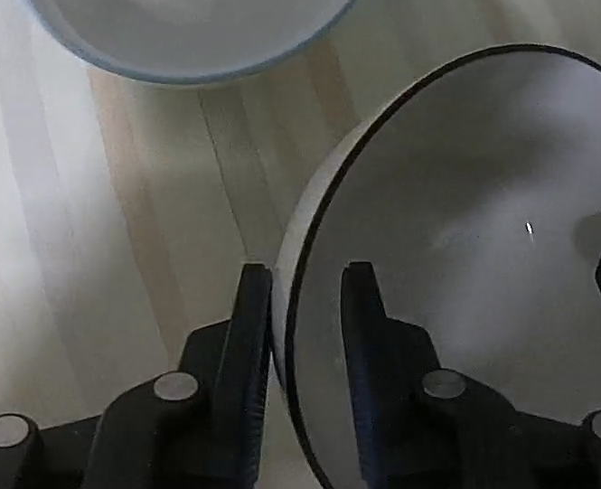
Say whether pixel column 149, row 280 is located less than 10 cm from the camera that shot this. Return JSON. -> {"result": false}
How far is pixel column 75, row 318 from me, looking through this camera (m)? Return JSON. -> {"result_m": 0.198}
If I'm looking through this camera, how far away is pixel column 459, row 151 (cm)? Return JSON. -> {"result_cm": 12.9}
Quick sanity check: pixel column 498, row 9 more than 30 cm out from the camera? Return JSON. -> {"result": false}
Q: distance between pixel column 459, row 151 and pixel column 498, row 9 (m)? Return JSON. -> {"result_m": 0.132}
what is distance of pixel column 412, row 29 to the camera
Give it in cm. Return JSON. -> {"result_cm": 21.4}
